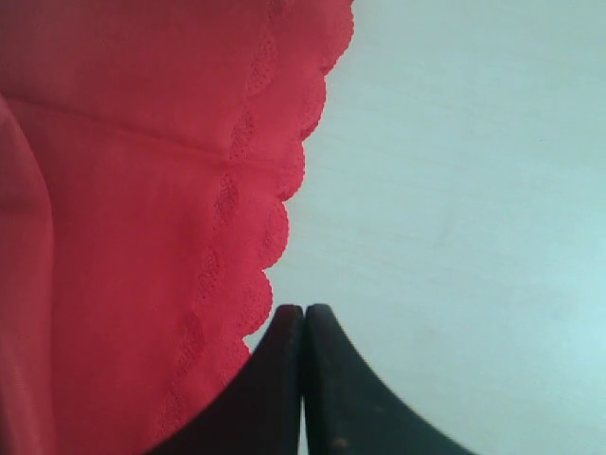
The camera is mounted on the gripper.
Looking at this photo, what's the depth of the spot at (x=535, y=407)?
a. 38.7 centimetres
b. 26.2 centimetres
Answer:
b
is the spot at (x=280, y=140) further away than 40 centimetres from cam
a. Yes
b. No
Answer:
b
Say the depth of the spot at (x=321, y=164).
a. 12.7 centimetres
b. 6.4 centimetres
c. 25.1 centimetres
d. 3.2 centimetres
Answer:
c
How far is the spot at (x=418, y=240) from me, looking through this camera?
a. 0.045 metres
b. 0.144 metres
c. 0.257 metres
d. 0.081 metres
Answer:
c
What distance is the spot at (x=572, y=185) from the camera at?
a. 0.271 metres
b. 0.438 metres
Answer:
a
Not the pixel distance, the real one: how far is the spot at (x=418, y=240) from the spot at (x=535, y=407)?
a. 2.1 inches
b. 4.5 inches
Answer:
b
